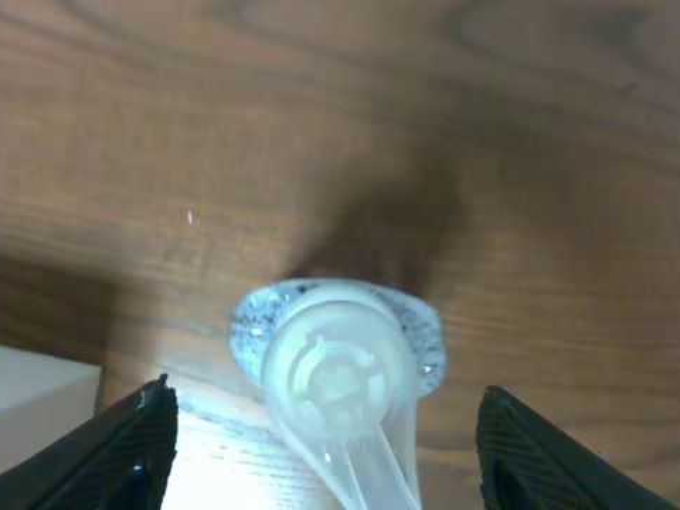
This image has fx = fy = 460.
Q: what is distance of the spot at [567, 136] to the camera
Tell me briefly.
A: Close to 268 mm.
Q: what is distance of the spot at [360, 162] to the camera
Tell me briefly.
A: Close to 267 mm.
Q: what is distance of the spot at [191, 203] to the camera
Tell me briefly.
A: Close to 266 mm.
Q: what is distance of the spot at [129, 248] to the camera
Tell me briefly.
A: Close to 265 mm.
